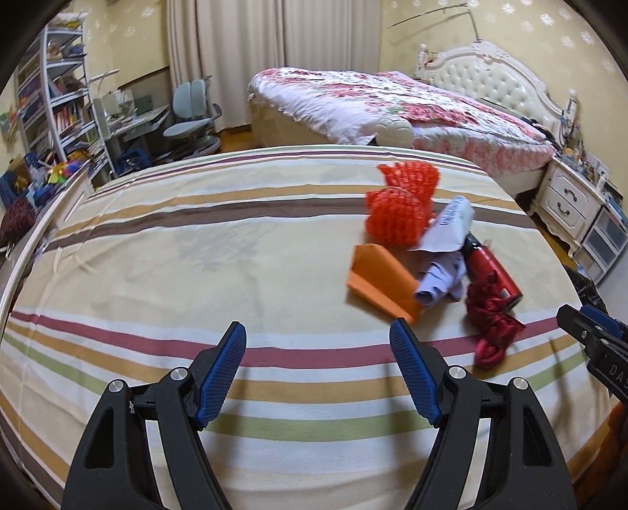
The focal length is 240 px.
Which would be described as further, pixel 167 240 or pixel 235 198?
pixel 235 198

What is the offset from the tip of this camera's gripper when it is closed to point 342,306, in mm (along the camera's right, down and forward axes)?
(16, -8, 18)

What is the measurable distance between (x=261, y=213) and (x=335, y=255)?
0.086 m

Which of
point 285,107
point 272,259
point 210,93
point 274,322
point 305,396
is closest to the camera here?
point 305,396

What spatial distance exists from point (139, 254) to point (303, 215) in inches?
6.42

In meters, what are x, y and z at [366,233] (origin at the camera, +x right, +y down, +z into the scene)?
(0.041, -0.025, 0.196)

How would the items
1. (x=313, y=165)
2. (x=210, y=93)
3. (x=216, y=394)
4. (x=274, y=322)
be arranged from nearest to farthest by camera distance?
(x=216, y=394) → (x=274, y=322) → (x=313, y=165) → (x=210, y=93)

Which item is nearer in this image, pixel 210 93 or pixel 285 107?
pixel 285 107

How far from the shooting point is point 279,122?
1.145 metres

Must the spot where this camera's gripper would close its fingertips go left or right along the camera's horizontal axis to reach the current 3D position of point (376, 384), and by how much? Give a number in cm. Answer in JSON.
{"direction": "right", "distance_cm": 3.2}

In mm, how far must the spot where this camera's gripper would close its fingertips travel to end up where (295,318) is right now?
18

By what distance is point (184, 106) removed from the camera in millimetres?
1646

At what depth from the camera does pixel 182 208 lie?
0.231 meters

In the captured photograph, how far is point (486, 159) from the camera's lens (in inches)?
27.72

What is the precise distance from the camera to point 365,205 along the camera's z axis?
22.3cm

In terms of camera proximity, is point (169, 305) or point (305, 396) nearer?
point (305, 396)

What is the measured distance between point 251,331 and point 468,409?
0.121m

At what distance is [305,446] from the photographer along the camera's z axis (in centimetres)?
9.2

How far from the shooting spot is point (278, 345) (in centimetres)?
13.1

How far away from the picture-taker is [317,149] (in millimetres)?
327

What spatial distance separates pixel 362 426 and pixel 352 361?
0.037m

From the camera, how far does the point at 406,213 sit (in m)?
0.156

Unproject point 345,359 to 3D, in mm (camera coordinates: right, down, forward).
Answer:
(16, 53, 125)

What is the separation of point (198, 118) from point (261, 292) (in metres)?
2.423

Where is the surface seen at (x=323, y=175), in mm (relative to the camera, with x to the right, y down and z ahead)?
(7, -103, 267)

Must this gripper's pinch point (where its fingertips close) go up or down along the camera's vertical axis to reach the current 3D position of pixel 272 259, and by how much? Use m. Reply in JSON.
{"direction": "up", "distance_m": 0.038}

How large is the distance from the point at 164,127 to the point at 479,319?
2.790 m
